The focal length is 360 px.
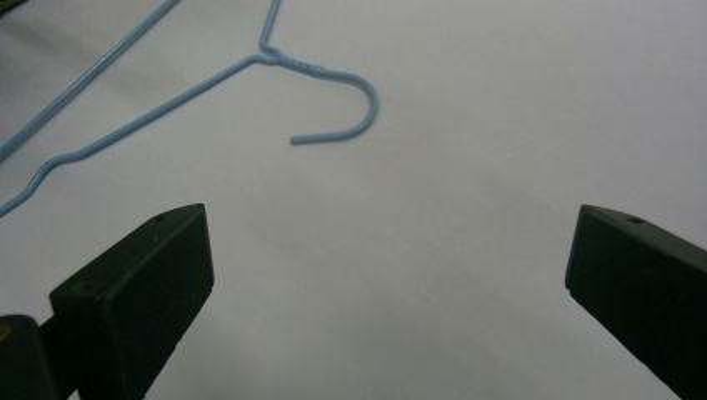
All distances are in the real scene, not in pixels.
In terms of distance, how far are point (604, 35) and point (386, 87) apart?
0.477 feet

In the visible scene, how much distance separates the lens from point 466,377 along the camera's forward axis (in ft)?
0.51

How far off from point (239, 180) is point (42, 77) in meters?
0.19

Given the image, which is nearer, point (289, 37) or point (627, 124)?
point (627, 124)

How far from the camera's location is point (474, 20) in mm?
248

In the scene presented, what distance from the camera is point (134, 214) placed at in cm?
20.4

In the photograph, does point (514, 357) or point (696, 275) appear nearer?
point (696, 275)

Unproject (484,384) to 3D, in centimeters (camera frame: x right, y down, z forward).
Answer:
(5.6, 7.8, 15.2)

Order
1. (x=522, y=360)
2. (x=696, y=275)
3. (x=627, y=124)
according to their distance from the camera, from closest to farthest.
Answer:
1. (x=696, y=275)
2. (x=522, y=360)
3. (x=627, y=124)

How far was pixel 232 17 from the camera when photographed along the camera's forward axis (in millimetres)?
273

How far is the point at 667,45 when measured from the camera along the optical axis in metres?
0.22

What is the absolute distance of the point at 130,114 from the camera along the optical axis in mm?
238

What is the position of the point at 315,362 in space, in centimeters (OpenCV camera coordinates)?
(-1.7, 7.3, 16.2)

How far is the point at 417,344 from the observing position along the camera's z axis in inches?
6.35

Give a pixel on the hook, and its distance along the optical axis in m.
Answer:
(374,104), 0.222 m

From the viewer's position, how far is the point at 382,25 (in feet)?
0.83

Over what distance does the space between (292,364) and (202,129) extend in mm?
150

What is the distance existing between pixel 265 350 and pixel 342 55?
0.613 feet
